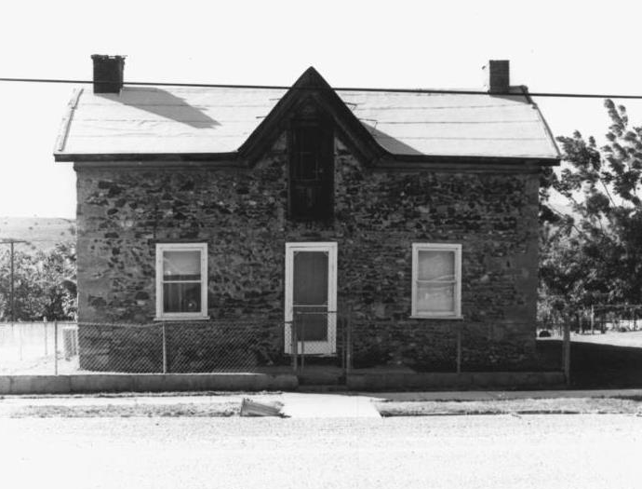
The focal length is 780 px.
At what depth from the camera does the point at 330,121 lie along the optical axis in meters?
16.1

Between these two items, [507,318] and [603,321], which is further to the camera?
[603,321]

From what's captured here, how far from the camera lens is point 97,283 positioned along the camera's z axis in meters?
16.0

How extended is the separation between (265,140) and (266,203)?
1.30 metres

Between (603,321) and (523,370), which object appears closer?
(523,370)

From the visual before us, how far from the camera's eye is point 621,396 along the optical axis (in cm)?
1357

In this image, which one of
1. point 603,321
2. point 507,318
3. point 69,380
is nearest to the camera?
point 69,380

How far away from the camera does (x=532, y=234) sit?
16.6m

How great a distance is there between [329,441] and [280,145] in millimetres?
7574

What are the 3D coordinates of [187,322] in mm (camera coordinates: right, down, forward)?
(-2738, 1602, 15995)

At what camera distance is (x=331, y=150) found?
16228 millimetres

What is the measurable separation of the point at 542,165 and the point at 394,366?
523 centimetres

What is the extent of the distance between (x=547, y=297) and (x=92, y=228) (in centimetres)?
3404

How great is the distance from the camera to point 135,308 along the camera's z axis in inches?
631

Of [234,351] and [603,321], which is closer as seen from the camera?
[234,351]

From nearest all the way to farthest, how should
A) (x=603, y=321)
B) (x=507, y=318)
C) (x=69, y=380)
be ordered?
(x=69, y=380) → (x=507, y=318) → (x=603, y=321)

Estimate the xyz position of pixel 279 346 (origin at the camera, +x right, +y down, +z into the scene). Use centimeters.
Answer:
(-86, 210, 1613)

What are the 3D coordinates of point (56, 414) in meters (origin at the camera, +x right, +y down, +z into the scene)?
(-4.04, 2.58, 11.91)

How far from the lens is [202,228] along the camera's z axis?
1606 cm

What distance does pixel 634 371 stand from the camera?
16.6 m

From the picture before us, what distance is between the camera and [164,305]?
16251mm

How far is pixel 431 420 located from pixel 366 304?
16.3 ft

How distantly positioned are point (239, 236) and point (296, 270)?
1.40 m
